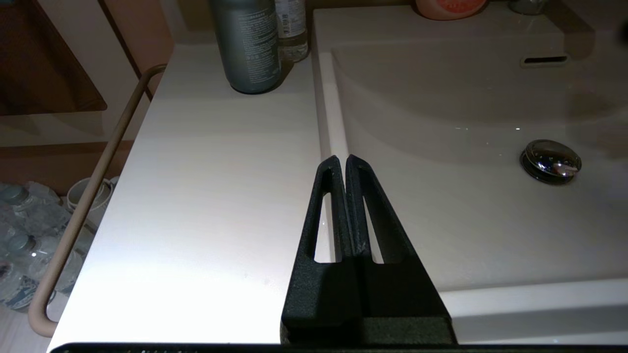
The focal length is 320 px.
- point (575, 259) z-depth: 33.1 centimetres
- point (53, 239) distance from viewpoint: 62.9 centimetres
- depth reading for point (309, 61): 47.9 centimetres
- point (606, 255) depth (from camera): 33.5 centimetres
- point (124, 186) behind point (190, 250) (depth): 4.5 centimetres
- distance from camera to point (498, 251): 33.5 centimetres
